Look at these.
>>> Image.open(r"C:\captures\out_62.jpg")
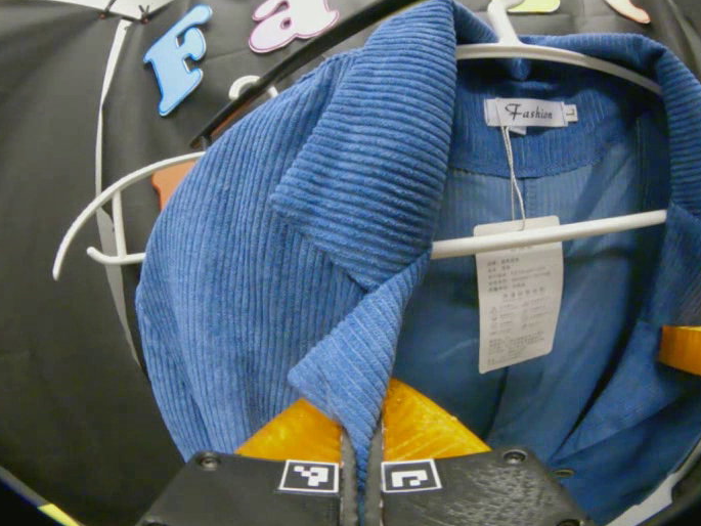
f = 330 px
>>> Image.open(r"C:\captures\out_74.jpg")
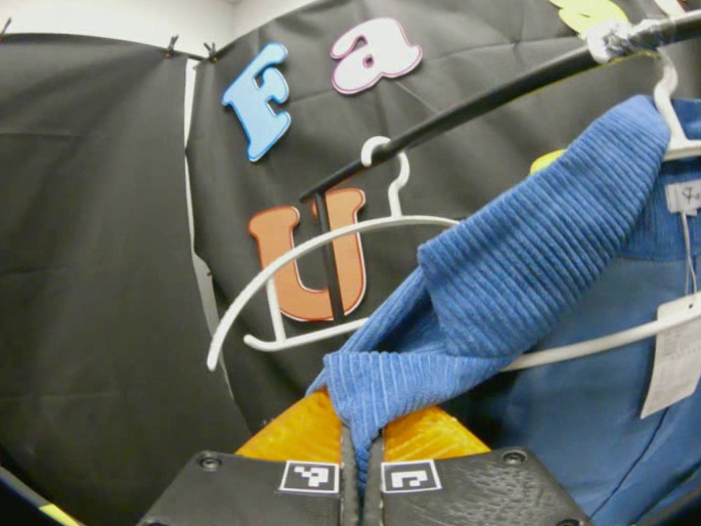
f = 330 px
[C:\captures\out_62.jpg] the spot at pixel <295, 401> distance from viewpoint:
114 mm
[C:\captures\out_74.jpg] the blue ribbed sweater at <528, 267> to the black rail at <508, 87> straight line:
138 mm
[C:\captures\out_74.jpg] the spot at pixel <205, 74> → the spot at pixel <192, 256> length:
651 mm
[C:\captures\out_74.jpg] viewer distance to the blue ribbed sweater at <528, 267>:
107 mm
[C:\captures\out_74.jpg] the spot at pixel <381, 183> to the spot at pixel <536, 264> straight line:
526 mm
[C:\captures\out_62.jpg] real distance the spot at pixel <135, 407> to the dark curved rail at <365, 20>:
965 mm
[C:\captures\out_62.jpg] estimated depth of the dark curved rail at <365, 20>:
151 mm
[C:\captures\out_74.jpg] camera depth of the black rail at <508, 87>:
157 mm
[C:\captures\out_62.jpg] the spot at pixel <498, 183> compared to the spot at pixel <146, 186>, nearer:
The spot at pixel <498, 183>
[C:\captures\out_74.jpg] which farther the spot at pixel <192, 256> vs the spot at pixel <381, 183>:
The spot at pixel <192, 256>
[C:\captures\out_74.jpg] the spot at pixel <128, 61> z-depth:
609 mm
